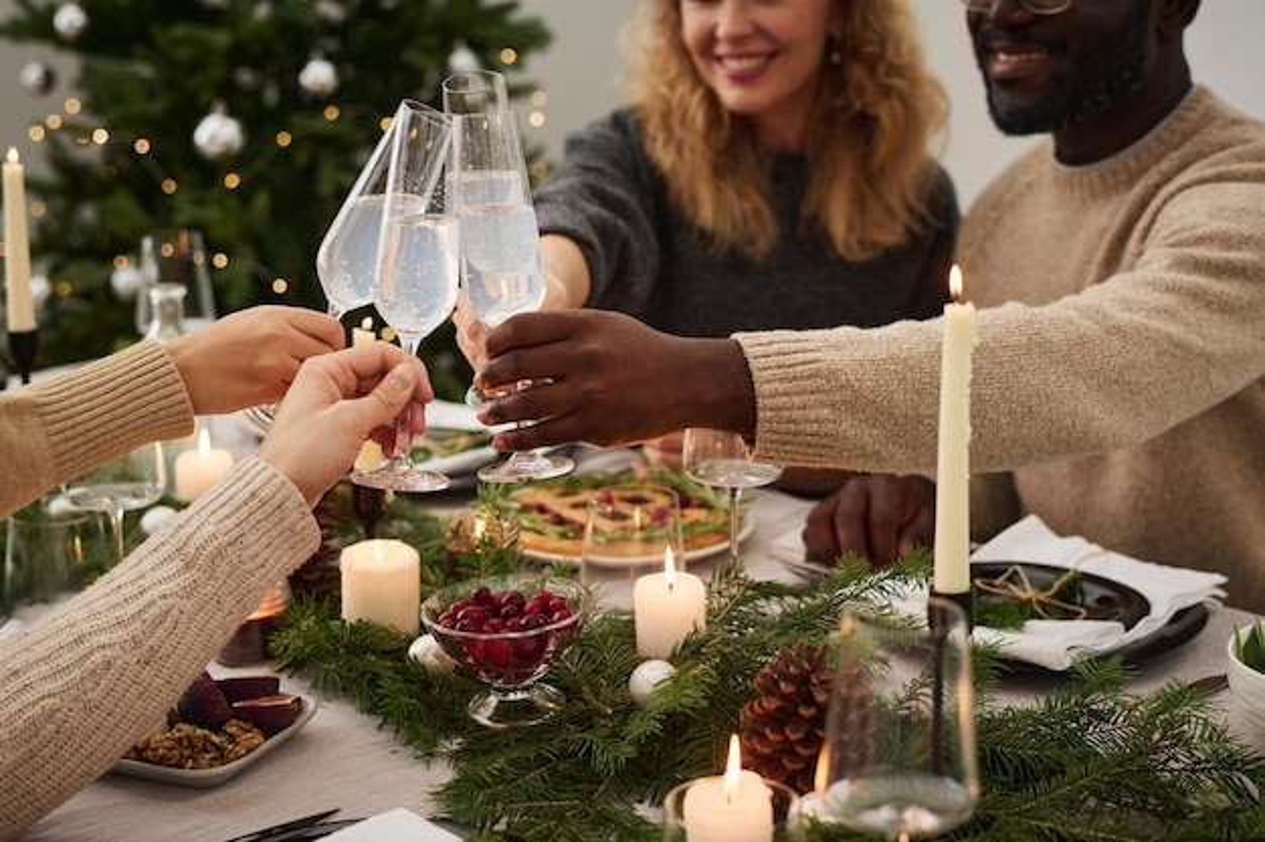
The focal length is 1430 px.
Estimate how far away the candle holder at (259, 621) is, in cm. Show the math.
Edge pixels: (286, 583), (224, 667)
Physical size ~ 10.8 cm
Apparent size = sqrt((286 - 224)**2 + (667 - 583)**2) = 104 px
Depth = focal length * physical size / apparent size = 1430 * 10.8 / 104 = 148.5 cm
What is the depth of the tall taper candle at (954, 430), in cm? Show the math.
Edge pixels: (958, 266), (950, 595)
Physical size ~ 20.8 cm
Apparent size = sqrt((958 - 950)**2 + (595 - 266)**2) = 329 px
Depth = focal length * physical size / apparent size = 1430 * 20.8 / 329 = 90.4 cm
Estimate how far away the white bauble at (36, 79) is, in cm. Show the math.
Edge pixels: (19, 77), (56, 77)
Physical size ~ 9.2 cm
Apparent size = 56 - 19 = 37 px
Depth = focal length * physical size / apparent size = 1430 * 9.2 / 37 = 355.6 cm
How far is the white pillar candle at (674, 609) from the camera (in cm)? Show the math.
Edge pixels: (668, 546), (668, 658)
Physical size ~ 10.9 cm
Apparent size = 658 - 546 = 112 px
Depth = focal length * physical size / apparent size = 1430 * 10.9 / 112 = 139.2 cm
